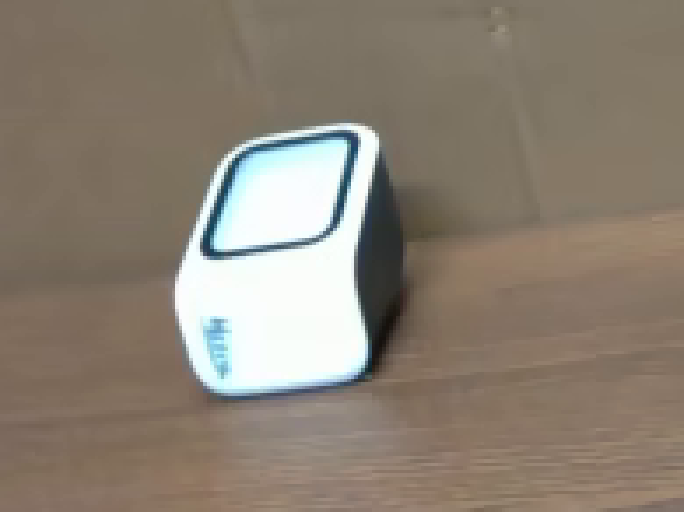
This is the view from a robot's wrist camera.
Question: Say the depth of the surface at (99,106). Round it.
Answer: 74 centimeters.

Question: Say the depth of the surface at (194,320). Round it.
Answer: 56 centimeters.

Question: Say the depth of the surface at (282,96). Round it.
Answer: 69 centimeters.

